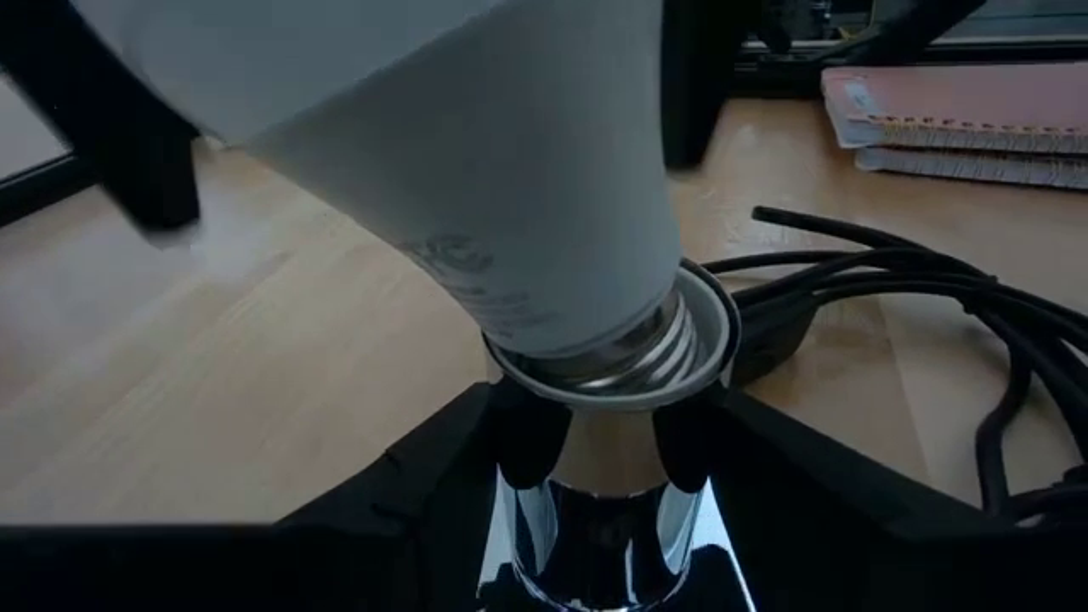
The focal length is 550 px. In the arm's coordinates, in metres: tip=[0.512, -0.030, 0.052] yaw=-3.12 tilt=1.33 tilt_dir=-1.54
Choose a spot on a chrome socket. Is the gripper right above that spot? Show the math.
Chrome socket: at (594, 521)
Spot straight below the gripper: (597, 555)
Offset right in the picture ≈ -0.002 m
Offset up in the picture ≈ -0.020 m (measured parallel to the ground, though from here the point appears above the landing spot)
Picture right, in the arm's axes = (cos(yaw), sin(yaw)) = (cos(-3.12), sin(-3.12)) = (-1.000, -0.022)
Picture up, in the arm's axes = (-sin(yaw), cos(yaw)) = (0.022, -1.000)
Move = offset right × picture right + offset up × picture up = -0.002 × (-1.000, -0.022) + (-0.020) × (0.022, -1.000) = (0.002, 0.020) m
New position = tip + move = (0.512, -0.030) + (0.002, 0.020) = (0.514, -0.010) m
Length of the move = √(0.002² + 0.020²) = 0.02010 m
Lined up (within 0.02 m)? 0.02010 ≥ 0.02, so no
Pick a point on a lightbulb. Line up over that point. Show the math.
Lightbulb: at (459, 170)
Spot straight below the gripper: (597, 555)
Offset right in the picture ≈ -0.017 m
Offset up in the picture ≈ -0.029 m (measured parallel to the ground, though from here the point appears above the landing spot)
Picture right, in the arm's axes = (cos(yaw), sin(yaw)) = (cos(-3.12), sin(-3.12)) = (-1.000, -0.022)
Picture up, in the arm's axes = (-sin(yaw), cos(yaw)) = (0.022, -1.000)
Move = offset right × picture right + offset up × picture up = -0.017 × (-1.000, -0.022) + (-0.029) × (0.022, -1.000) = (0.016, 0.029) m
New position = tip + move = (0.512, -0.030) + (0.016, 0.029) = (0.528, -0.001) m
Length of the move = √(0.016² + 0.029²) = 0.033 m
Already lined up (within 0.02 m)? 0.033 ≥ 0.02, so no
